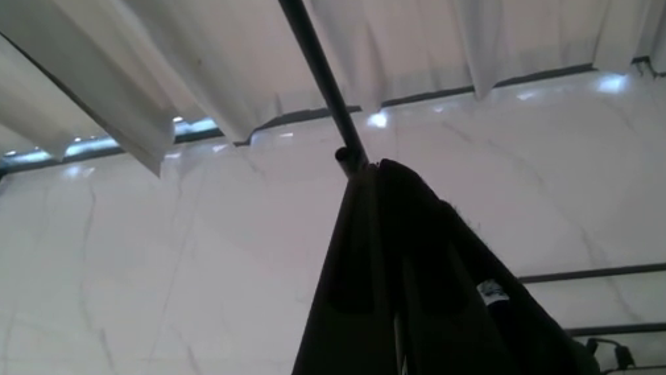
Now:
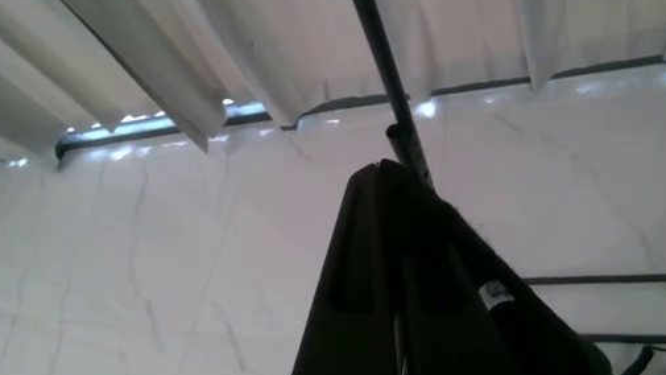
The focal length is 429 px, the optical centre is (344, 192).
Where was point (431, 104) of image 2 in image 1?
[383, 115]
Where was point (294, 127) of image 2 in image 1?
[248, 142]
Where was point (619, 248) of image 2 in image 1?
[564, 247]
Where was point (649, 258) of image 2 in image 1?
[591, 254]
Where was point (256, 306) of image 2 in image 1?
[217, 328]
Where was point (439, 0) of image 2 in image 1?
[384, 15]
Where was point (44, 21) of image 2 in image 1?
out of view
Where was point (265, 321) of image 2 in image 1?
[227, 342]
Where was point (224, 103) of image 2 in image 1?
[174, 121]
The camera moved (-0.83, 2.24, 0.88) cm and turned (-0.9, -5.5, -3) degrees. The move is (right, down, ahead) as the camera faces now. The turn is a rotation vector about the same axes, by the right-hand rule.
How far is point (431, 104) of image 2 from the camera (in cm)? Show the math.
Match in image 1: (383, 115)
Lens distortion: small
Without the rotation = (383, 115) rotated by (0.9, 5.5, 3) degrees = (429, 110)
Disparity in y = 110 - 104 = 6 px, too small to triangulate
Estimated depth ~ 156.5 cm
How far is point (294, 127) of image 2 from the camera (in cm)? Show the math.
Match in image 1: (248, 142)
Lens distortion: small
Without the rotation = (248, 142) rotated by (0.9, 5.5, 3) degrees = (293, 132)
Disparity in y = 132 - 127 = 5 px, too small to triangulate
Estimated depth ~ 177.1 cm
